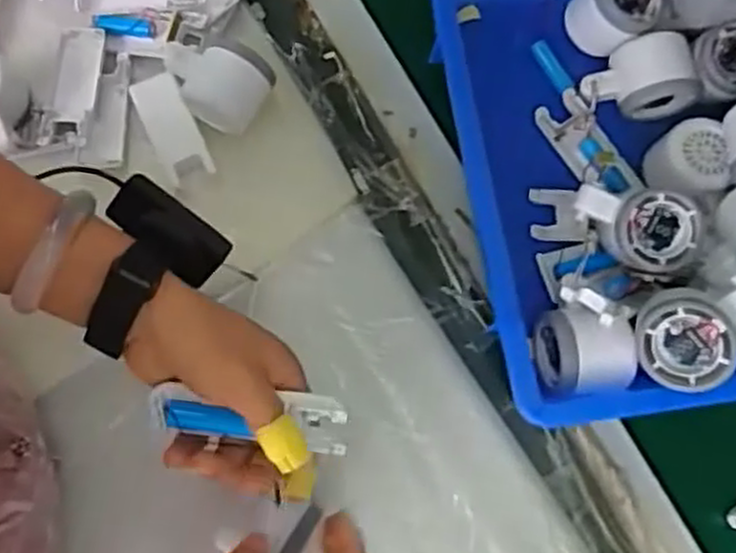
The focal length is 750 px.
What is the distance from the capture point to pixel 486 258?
1.957 ft

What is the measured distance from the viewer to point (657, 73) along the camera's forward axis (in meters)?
0.600

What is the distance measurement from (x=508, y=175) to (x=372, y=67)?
14.6 centimetres

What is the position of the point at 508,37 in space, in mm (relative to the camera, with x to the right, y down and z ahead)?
(115, -199, 627)

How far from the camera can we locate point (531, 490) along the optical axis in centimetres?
55.7

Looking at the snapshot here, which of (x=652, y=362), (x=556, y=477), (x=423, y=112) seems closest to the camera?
(x=652, y=362)

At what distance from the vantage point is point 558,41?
2.041 ft

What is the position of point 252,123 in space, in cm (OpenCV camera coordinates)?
(-9.3, -12.3, 58.9)

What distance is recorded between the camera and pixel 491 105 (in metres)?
0.620

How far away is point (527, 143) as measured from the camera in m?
0.607

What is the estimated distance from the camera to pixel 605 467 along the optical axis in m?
0.568

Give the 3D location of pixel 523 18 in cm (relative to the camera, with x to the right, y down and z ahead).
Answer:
(12.8, -21.5, 62.8)

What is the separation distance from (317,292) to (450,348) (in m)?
0.107

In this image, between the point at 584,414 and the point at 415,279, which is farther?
the point at 415,279

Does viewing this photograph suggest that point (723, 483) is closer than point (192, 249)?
No

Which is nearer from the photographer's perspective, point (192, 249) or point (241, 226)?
point (192, 249)

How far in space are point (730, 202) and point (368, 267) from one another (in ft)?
0.851

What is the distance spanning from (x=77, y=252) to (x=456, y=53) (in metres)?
0.366

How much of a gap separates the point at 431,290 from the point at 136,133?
261 mm

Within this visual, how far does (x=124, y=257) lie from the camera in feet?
1.235

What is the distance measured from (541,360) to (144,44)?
0.393 m

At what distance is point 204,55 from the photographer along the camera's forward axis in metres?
0.545

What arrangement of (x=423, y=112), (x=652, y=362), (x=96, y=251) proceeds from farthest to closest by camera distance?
(x=423, y=112)
(x=652, y=362)
(x=96, y=251)
